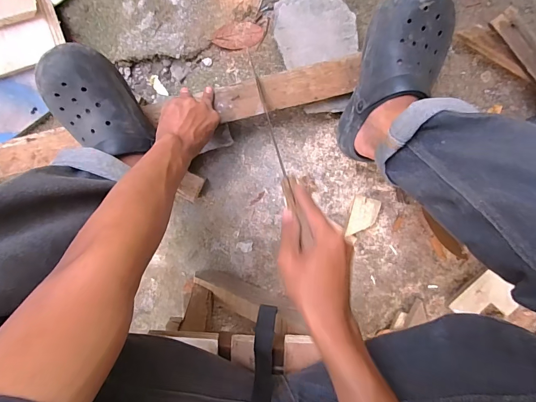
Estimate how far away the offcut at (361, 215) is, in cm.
67.8
